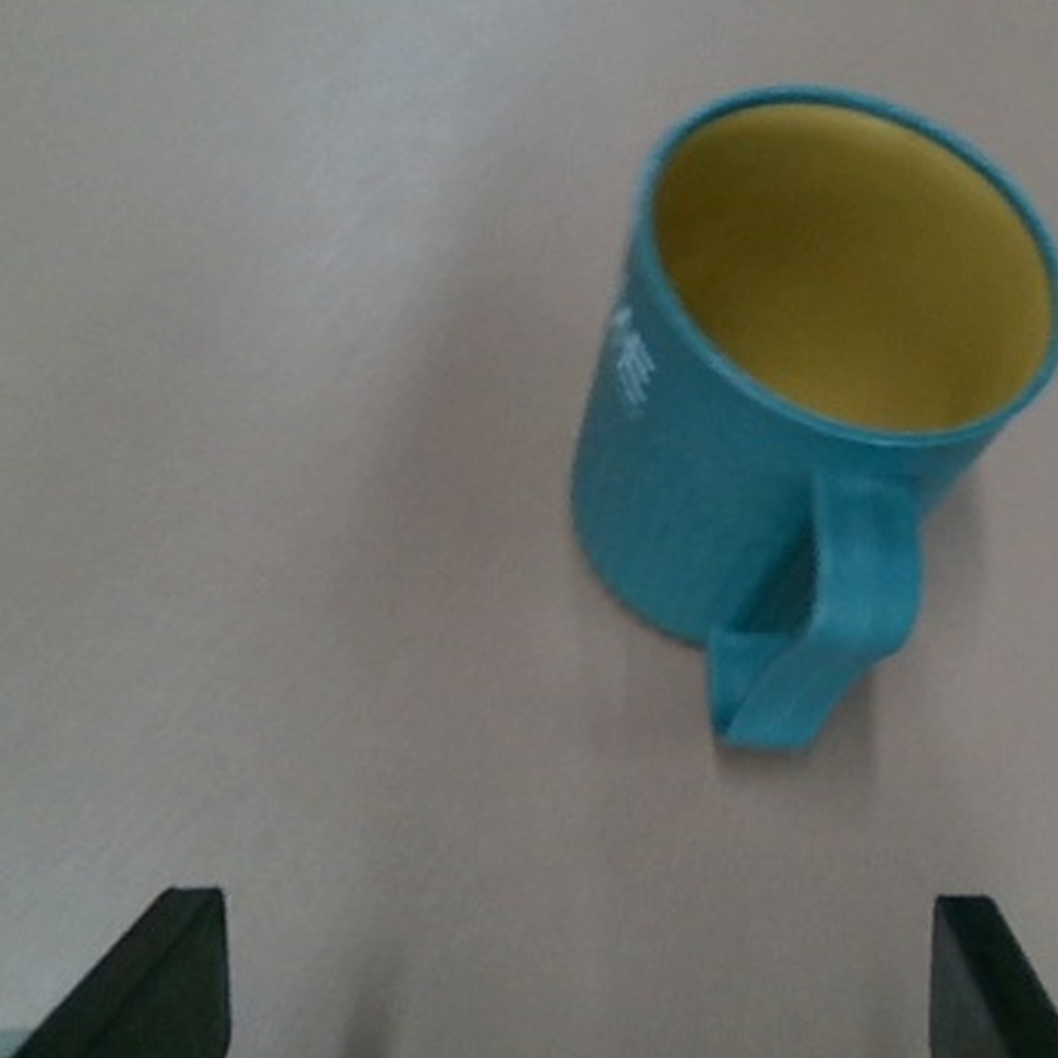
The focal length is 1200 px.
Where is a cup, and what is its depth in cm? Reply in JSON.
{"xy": [840, 313], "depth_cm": 25.9}
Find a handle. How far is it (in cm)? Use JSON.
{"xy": [778, 683], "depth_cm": 21.5}
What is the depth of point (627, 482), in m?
0.231
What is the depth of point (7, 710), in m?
0.227
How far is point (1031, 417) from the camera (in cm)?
32.7
